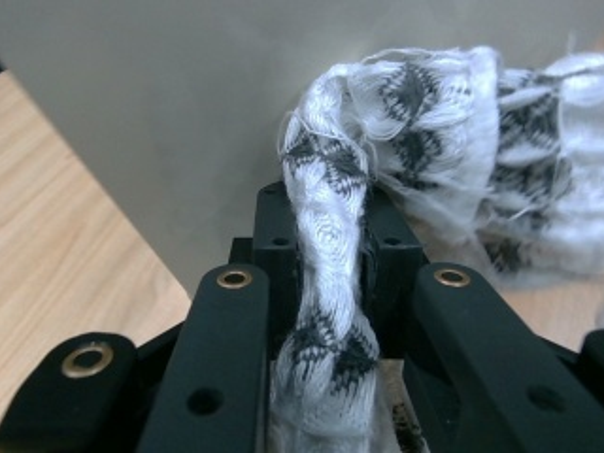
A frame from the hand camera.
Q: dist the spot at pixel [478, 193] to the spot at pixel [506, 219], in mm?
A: 10 mm.
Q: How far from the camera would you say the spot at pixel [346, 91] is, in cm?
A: 9.4 cm.
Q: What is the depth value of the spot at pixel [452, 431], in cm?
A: 6.4 cm.
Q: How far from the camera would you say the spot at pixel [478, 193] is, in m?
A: 0.095 m.
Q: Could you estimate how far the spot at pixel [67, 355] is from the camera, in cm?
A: 6.0 cm.
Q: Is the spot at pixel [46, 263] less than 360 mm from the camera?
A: Yes.
